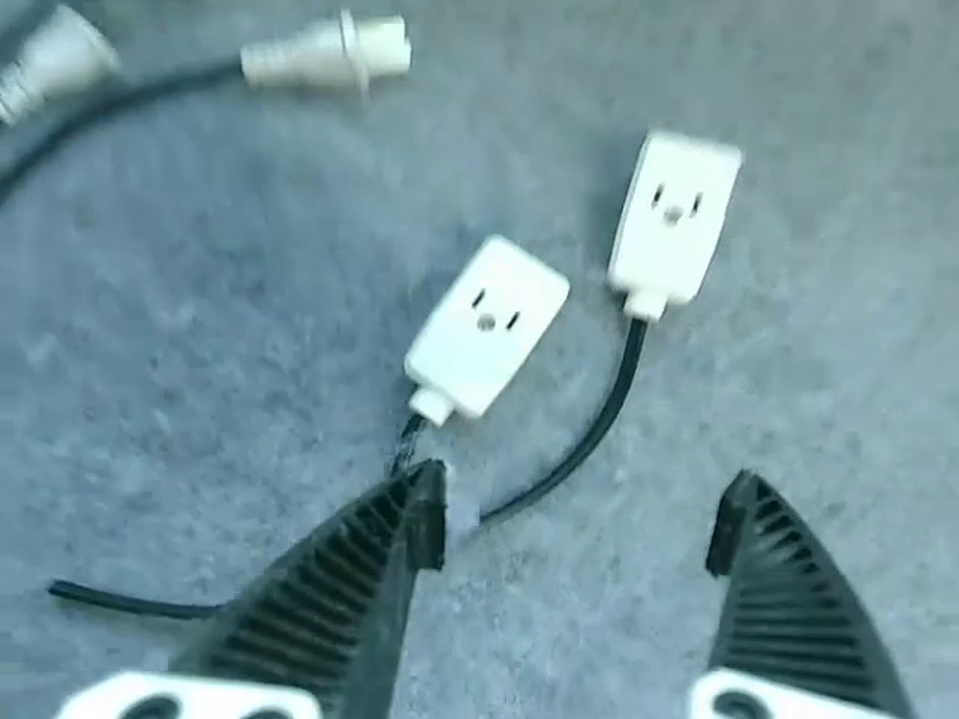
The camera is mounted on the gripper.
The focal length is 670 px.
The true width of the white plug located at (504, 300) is 3.2cm.
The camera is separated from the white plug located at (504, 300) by 21.2cm.
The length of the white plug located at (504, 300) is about 6.2cm.
